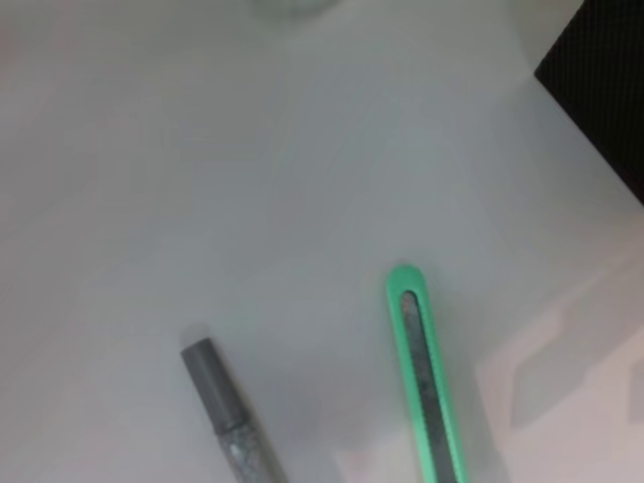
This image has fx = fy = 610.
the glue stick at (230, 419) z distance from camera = 8 inches
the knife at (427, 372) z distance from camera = 9 inches
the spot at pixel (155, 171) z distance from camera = 9 inches
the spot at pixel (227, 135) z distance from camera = 10 inches
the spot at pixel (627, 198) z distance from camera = 9 inches
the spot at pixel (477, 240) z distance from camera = 9 inches
